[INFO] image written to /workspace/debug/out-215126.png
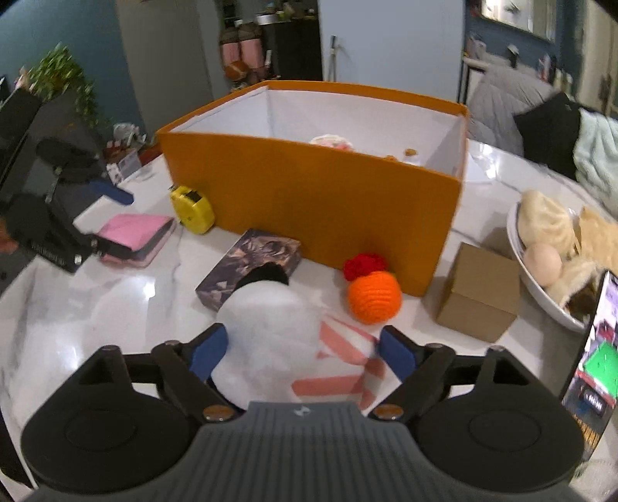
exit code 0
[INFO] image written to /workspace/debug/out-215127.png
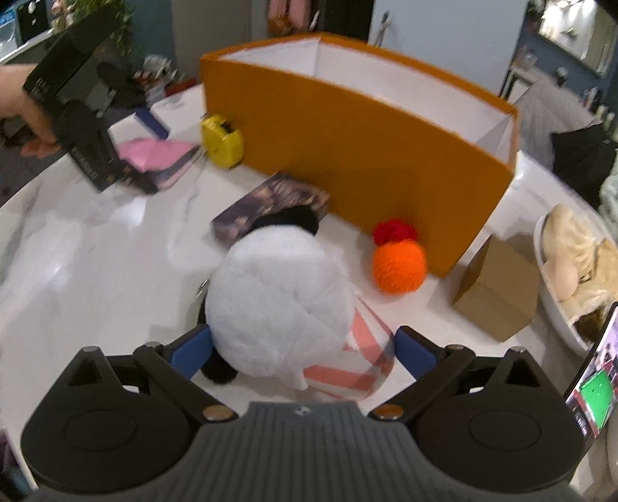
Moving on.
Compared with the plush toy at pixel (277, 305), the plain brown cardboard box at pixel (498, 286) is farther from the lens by 56 millimetres.
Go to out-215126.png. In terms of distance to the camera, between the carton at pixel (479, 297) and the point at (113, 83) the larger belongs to the point at (113, 83).
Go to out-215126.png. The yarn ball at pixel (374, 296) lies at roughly 199 millimetres from the camera.
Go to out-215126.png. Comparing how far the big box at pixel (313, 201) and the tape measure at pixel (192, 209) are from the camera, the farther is the tape measure.
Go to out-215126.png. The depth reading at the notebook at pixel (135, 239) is 282 millimetres.
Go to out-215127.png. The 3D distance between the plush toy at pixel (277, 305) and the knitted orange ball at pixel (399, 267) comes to 105 millimetres.
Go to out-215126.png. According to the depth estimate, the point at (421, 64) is 1349 millimetres from the camera.
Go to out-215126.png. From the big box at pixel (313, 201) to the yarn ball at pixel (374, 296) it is 85 millimetres.
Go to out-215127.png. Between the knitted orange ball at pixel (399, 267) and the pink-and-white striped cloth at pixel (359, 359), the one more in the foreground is the pink-and-white striped cloth.
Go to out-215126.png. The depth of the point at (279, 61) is 2438 millimetres.
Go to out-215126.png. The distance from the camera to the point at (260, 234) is 271 millimetres.
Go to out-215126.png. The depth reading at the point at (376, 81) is 1576 millimetres.
